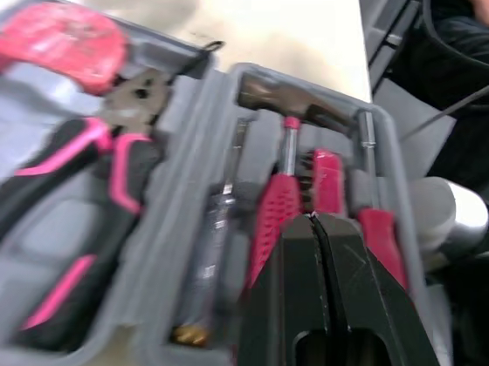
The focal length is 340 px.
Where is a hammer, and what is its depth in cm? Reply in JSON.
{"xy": [260, 92], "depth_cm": 22.3}
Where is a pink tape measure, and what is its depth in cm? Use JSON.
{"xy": [66, 38], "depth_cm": 19.4}
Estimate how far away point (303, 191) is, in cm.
17.9
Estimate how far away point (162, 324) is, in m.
0.128
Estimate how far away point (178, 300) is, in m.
0.136
